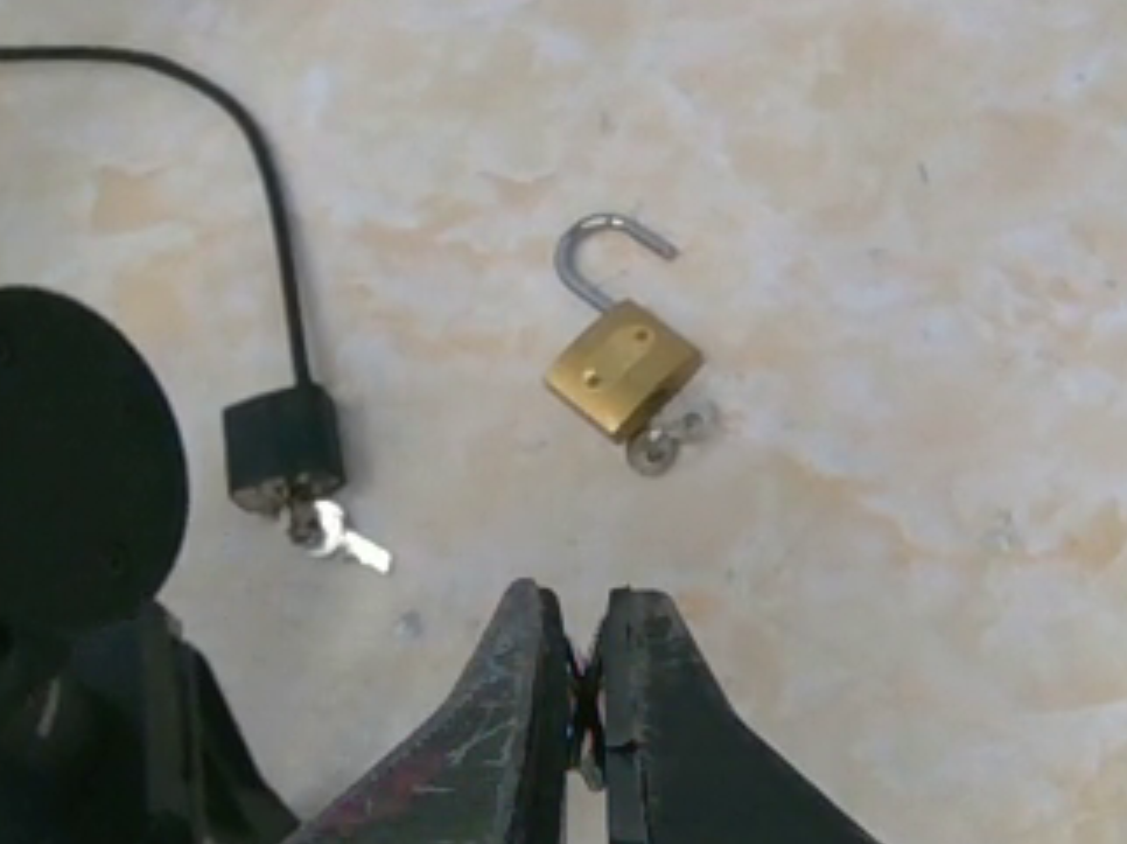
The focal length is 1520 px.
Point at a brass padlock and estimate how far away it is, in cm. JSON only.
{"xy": [628, 362], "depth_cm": 44.8}
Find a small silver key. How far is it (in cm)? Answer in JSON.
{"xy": [341, 544], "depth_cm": 45.9}
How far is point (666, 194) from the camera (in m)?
0.482
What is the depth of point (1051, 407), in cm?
42.4
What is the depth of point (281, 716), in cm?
44.3
